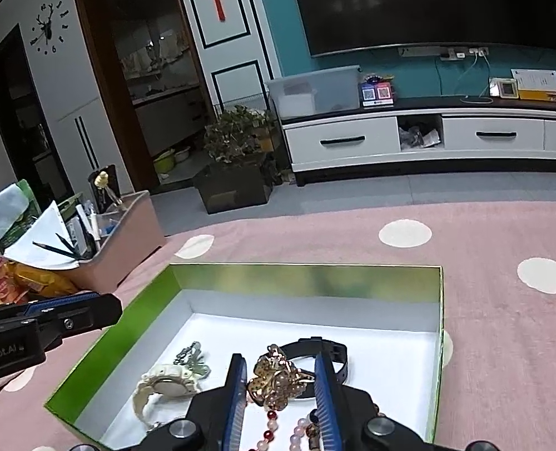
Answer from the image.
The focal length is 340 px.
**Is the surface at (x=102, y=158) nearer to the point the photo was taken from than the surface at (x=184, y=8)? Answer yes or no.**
No

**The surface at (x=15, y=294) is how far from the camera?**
1.4 feet.

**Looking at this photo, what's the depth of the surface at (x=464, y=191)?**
About 4.8 feet from the camera.

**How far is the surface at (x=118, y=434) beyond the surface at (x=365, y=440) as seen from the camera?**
The surface at (x=118, y=434) sits 0.6 feet further back.

